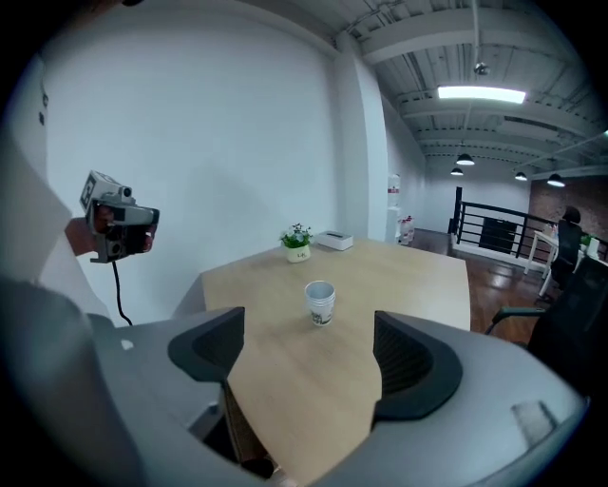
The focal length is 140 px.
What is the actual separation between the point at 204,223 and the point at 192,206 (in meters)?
0.107

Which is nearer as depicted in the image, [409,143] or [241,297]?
[241,297]

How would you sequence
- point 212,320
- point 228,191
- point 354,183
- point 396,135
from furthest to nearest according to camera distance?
1. point 396,135
2. point 354,183
3. point 228,191
4. point 212,320

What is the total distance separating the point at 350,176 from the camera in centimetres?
125.2

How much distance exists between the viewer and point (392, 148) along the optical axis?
7.279 ft

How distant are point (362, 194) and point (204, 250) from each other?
1.292m

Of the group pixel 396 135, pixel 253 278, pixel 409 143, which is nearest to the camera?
pixel 253 278

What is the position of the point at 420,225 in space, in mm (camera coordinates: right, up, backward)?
(3796, 517, -3949)

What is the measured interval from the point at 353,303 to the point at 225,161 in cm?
90.3

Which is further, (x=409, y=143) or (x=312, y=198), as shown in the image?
(x=409, y=143)

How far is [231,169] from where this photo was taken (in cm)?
70.1

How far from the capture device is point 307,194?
1.062 m

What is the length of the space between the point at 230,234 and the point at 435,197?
208.68 inches

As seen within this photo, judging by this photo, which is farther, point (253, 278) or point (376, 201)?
point (376, 201)

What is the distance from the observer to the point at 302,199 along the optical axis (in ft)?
3.425

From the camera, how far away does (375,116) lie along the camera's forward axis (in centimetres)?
106.2

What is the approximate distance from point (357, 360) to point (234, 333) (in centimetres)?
31.2

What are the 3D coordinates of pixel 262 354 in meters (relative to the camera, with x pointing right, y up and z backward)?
(-0.099, -0.267, -0.282)

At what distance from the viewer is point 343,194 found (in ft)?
4.351

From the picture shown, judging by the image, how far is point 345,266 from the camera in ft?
2.109

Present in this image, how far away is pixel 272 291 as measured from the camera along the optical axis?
1.704 ft

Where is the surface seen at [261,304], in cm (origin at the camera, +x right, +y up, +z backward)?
(-14.4, -21.3, -45.1)

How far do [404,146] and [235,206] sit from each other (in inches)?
148.49
